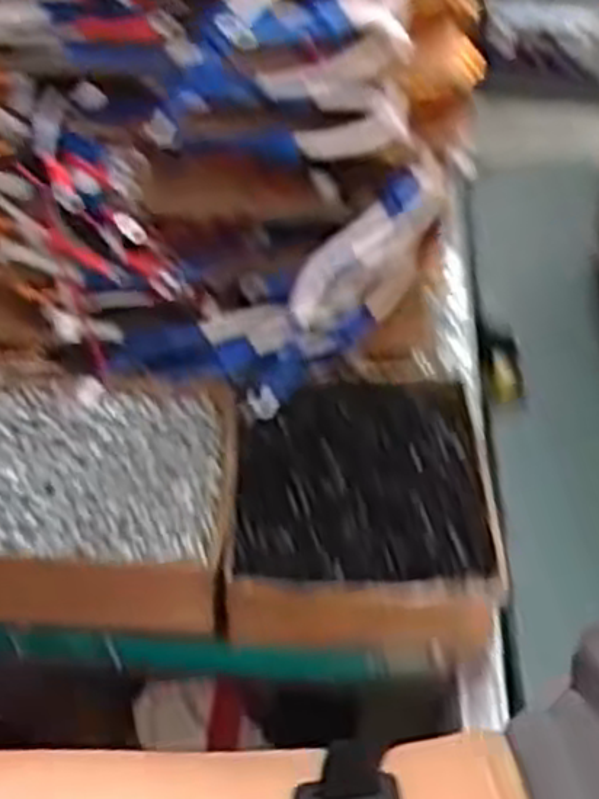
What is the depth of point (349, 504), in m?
0.573
